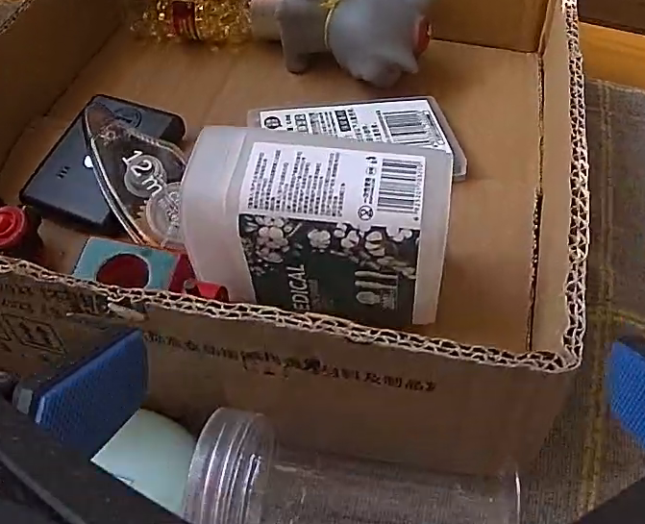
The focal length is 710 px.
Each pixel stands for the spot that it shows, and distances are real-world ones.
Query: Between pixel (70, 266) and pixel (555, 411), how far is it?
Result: Best guess: 19.2 centimetres.
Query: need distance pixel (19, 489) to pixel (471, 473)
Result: About 18.9 centimetres apart.
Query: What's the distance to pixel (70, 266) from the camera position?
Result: 27.8 centimetres from the camera.
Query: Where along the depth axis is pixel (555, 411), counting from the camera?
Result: Roughly 18.8 centimetres.
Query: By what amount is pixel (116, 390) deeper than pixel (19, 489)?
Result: My estimate is 4.8 centimetres.
